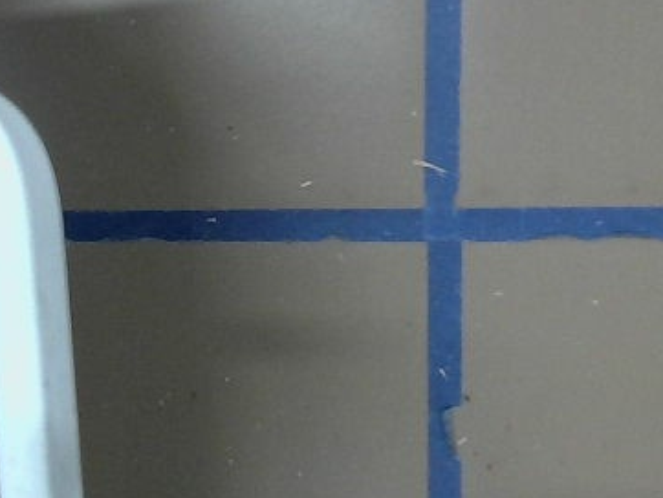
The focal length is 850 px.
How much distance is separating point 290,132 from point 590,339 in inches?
4.18

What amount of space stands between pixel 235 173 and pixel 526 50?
9.1 centimetres

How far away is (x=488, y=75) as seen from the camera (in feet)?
0.804

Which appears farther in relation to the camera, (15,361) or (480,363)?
(480,363)

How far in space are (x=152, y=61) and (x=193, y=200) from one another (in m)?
0.044

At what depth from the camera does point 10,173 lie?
0.120 m

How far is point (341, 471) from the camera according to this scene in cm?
26.5

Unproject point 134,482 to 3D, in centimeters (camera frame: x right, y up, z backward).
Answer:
(-6.4, -7.6, -27.3)

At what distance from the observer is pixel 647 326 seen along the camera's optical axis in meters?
0.249

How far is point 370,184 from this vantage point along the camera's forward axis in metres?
0.253

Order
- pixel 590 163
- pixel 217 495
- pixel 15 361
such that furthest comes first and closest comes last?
pixel 217 495 → pixel 590 163 → pixel 15 361

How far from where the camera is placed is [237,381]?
265mm

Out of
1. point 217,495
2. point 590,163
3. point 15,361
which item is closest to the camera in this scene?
point 15,361

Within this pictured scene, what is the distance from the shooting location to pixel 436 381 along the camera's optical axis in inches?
10.15

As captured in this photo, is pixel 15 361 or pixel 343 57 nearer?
pixel 15 361

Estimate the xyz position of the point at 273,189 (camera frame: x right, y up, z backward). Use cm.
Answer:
(-1.8, 1.8, -25.6)

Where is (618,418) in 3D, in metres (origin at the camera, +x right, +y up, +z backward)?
(0.083, -0.049, -0.253)

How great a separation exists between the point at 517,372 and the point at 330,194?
0.076m

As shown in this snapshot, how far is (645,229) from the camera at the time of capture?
245 mm

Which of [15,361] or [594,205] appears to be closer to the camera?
[15,361]

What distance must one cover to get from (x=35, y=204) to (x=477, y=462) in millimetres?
177

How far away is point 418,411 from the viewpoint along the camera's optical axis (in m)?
0.259

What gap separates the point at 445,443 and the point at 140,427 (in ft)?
0.317
